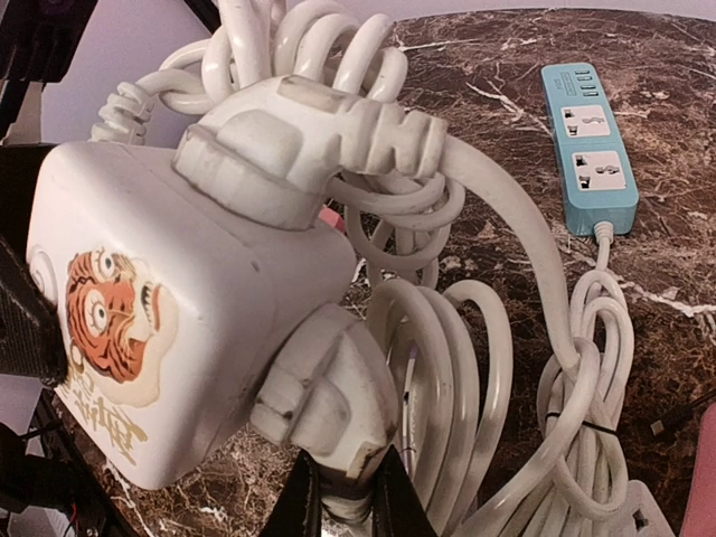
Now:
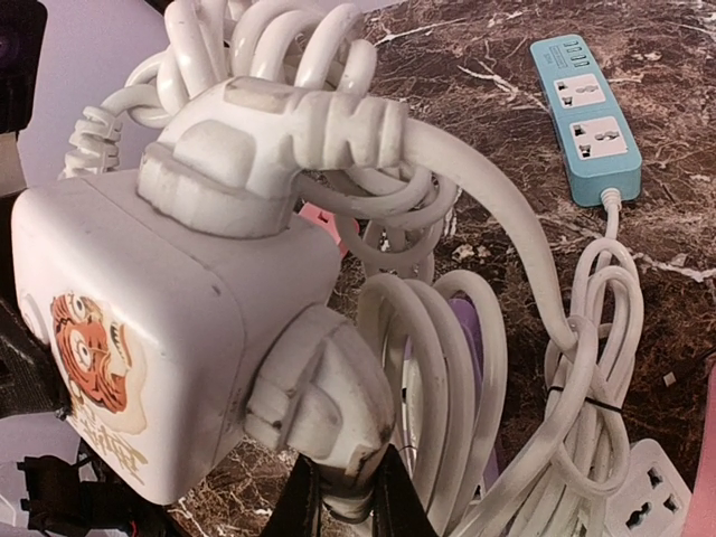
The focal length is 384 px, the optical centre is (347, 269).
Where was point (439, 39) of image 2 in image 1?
[450, 56]
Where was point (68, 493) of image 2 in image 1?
[11, 465]
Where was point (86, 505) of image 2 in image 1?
[28, 478]
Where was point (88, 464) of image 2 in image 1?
[37, 438]
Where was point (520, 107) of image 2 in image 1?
[524, 129]
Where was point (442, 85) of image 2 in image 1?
[448, 99]
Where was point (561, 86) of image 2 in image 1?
[567, 114]
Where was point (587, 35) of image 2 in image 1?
[598, 68]
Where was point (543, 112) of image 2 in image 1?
[546, 135]
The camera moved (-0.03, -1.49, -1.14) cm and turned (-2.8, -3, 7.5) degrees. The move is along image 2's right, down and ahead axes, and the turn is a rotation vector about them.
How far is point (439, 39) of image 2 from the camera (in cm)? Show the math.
In image 1: (450, 56)
Lens distortion: too large to triangulate
Depth by eye ≈ 37.0 cm
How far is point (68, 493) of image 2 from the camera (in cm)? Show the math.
In image 1: (11, 465)
Lens distortion: too large to triangulate
Depth by eye ≈ 28.8 cm
